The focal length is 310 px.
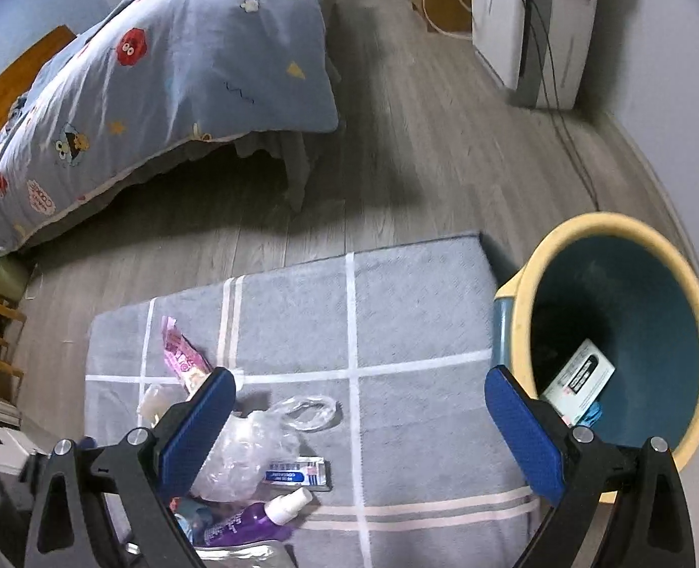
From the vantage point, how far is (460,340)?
0.782 feet

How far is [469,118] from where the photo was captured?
0.682 meters

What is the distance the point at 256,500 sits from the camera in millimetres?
218

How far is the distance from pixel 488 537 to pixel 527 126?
33.57 inches

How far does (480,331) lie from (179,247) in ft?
2.309

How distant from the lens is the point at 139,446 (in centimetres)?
6.0

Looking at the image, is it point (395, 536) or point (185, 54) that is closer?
point (395, 536)

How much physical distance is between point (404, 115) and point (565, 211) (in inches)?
18.57

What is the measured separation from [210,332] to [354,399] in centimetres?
16.4

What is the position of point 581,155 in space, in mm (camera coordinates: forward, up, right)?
(571, 328, 582)

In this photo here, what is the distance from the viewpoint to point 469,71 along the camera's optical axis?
2.606 ft

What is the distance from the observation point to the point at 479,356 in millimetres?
228

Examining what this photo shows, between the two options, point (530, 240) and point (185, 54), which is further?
point (530, 240)

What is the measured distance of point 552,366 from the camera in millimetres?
356

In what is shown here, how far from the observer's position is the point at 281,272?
1.001 feet

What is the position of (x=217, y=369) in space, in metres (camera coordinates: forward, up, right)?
(0.103, -0.031, -0.048)

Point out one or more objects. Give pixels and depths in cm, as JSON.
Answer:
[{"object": "blue patterned quilt", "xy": [162, 77], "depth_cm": 38.6}, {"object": "purple spray bottle", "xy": [258, 516], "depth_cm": 18.9}, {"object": "white box", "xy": [579, 377], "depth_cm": 31.9}]

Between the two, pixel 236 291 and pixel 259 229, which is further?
pixel 259 229
